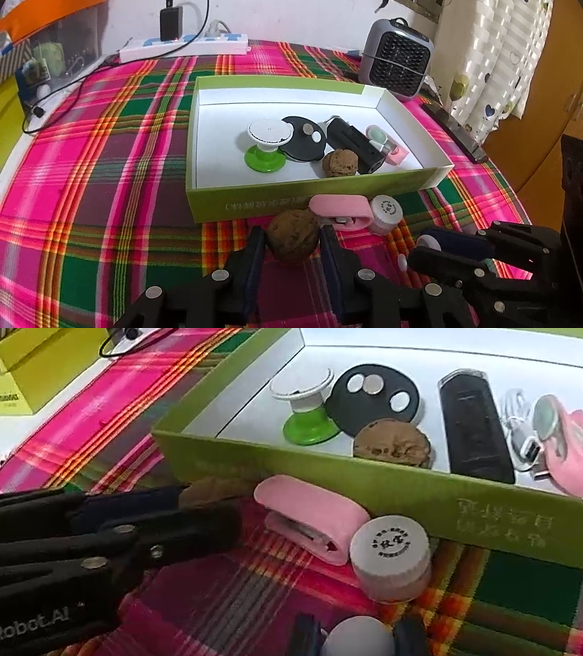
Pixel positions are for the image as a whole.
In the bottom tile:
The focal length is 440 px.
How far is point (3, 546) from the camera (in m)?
0.098
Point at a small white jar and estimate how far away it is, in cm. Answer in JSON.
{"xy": [392, 556], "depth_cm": 14.3}
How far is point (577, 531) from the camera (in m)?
0.130
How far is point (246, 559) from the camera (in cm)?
18.1
